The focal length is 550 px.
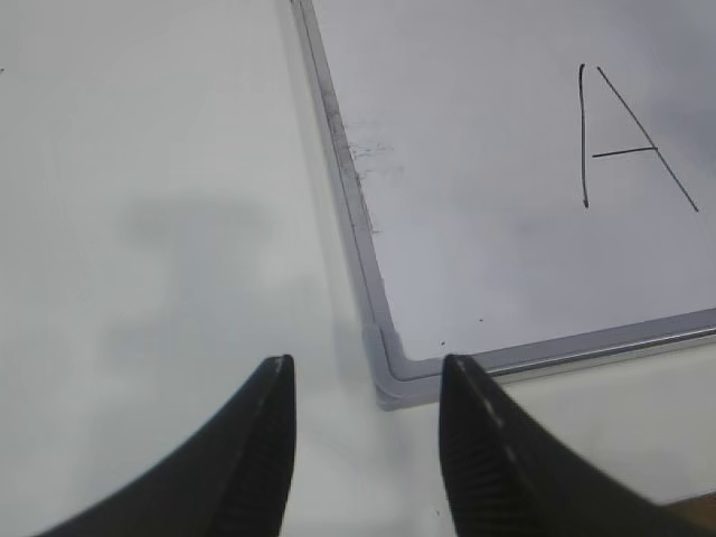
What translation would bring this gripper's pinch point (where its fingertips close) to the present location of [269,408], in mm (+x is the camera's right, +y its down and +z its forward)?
(-18, -9, -28)

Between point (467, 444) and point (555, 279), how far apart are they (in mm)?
298

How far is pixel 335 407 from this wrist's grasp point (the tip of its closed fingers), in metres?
0.22

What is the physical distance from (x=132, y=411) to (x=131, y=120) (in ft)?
0.84

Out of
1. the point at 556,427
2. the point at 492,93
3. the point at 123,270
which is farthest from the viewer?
the point at 492,93

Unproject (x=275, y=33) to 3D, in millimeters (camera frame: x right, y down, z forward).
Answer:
(-79, -208, 530)

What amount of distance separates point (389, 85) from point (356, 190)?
11.8 cm

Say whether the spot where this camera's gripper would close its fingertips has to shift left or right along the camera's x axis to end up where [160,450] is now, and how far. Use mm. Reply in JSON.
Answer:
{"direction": "left", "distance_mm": 119}

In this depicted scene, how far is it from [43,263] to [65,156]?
0.342 feet

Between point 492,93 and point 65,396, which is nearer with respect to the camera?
point 65,396

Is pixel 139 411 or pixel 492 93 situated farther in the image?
pixel 492 93

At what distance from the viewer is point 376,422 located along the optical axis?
1.079 ft

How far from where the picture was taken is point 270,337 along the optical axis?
0.36 meters

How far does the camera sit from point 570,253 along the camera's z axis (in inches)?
15.03

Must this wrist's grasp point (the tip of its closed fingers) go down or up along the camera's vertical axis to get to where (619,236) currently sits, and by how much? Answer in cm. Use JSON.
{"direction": "up", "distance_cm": 4.5}

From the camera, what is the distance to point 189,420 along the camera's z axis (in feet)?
1.10

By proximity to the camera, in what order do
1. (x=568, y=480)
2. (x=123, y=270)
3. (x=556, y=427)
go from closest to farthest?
(x=568, y=480), (x=556, y=427), (x=123, y=270)

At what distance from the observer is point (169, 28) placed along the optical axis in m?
0.54

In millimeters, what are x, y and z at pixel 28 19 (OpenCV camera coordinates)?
(-332, -233, 559)

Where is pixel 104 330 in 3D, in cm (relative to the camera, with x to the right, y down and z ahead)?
(-16.9, 5.3, 36.9)

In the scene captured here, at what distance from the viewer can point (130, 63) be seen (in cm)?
51.5

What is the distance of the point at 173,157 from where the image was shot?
0.45 metres

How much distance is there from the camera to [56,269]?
397mm

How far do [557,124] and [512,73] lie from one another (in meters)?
0.07

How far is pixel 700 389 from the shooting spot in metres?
0.33

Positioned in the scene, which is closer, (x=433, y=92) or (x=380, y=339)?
(x=380, y=339)
